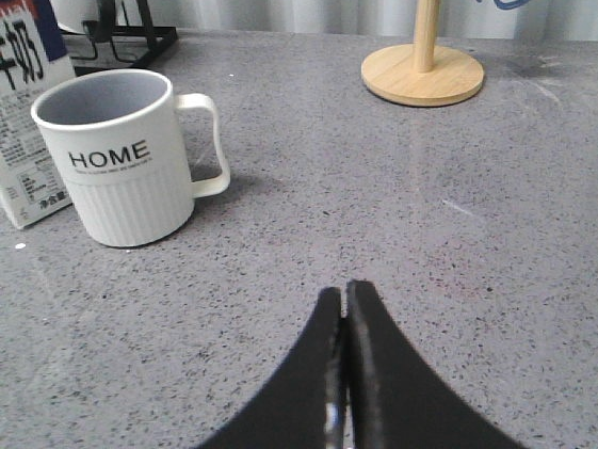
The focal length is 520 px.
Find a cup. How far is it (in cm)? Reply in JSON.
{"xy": [108, 124], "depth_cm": 29.8}
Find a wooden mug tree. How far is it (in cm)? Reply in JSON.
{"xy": [424, 75], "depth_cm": 53.6}
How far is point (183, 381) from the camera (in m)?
0.27
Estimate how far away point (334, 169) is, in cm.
42.7
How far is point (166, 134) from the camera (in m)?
0.33
